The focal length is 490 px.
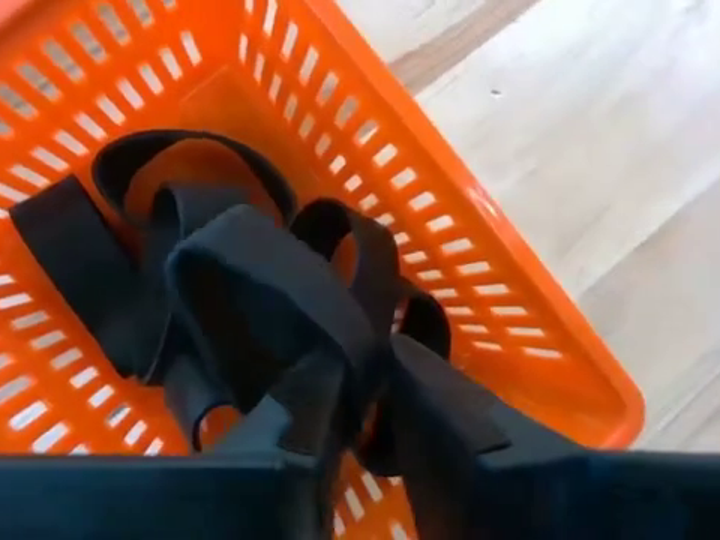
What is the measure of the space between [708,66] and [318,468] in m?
0.201

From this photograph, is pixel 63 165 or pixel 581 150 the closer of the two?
pixel 63 165

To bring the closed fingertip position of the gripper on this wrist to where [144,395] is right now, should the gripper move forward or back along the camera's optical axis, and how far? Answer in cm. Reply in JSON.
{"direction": "forward", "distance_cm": 2.8}

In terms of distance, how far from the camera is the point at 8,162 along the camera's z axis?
115mm

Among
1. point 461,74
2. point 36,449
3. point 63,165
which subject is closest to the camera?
point 36,449

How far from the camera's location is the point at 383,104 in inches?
3.97

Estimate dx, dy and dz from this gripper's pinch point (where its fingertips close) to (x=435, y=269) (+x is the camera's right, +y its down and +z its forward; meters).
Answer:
(0.018, -0.020, 0.022)

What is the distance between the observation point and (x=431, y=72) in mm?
161

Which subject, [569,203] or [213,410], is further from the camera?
[569,203]

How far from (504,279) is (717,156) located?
0.124 metres

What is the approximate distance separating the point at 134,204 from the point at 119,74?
33 millimetres

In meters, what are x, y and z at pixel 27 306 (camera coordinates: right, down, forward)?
(-0.091, 0.010, 0.126)

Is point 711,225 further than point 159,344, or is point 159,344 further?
point 711,225

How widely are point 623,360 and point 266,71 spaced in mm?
152

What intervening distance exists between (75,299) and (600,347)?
12.8 cm

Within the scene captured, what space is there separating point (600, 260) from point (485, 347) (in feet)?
0.200

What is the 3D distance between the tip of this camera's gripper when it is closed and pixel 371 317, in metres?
0.015

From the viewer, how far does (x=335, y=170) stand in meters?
0.148

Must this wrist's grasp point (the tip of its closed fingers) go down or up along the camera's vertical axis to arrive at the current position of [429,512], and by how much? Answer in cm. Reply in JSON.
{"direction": "down", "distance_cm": 1.9}

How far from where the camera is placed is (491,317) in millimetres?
129

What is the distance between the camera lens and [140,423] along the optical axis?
134mm

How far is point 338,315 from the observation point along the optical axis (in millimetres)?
93

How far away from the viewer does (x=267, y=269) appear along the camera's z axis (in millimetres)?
97

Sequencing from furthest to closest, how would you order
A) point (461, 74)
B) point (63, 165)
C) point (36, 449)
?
point (461, 74)
point (63, 165)
point (36, 449)

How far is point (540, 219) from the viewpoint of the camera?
16.9 cm

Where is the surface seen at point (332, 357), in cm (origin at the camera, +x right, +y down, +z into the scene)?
(-0.5, 1.6, 9.1)

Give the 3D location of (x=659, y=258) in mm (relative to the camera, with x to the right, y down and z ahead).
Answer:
(104, -4, 177)
